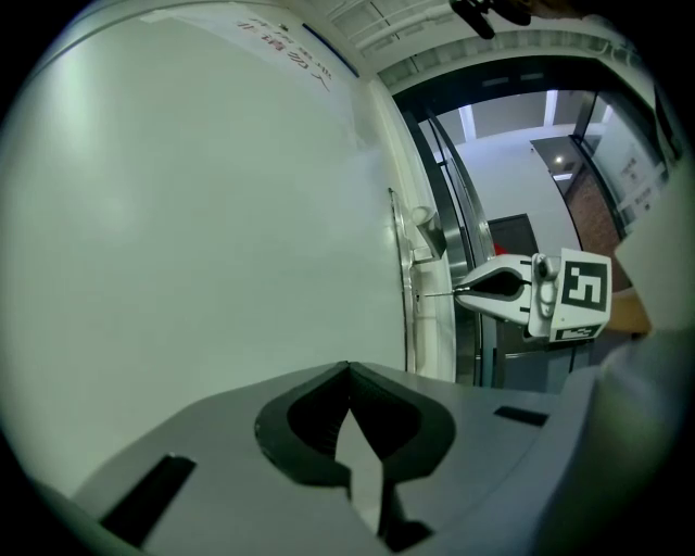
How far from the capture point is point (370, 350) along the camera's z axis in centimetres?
15.4

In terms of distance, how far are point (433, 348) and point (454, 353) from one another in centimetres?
9.6

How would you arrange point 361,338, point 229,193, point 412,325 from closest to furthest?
point 229,193
point 361,338
point 412,325

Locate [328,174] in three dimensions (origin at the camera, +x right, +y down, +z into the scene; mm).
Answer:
(-16, -101, 142)

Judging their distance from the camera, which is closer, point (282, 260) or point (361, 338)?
point (282, 260)

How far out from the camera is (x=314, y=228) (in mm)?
119

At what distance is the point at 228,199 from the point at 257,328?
0.07m

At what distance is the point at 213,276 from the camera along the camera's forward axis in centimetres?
6.3

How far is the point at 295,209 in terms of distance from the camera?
0.11 meters

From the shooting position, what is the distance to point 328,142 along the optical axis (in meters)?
0.15

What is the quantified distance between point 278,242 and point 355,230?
3.62 inches

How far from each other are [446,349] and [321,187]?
13.92 inches

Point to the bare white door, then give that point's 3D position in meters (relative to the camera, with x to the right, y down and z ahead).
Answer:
(194,239), at (-0.067, -0.018, 0.057)

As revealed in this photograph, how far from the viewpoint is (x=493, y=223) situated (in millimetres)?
2317

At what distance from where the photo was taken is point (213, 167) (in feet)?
0.21

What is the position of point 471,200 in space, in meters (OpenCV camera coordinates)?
(0.522, -0.324, 0.541)

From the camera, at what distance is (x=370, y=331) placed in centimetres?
15.8

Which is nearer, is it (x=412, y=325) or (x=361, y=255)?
(x=361, y=255)
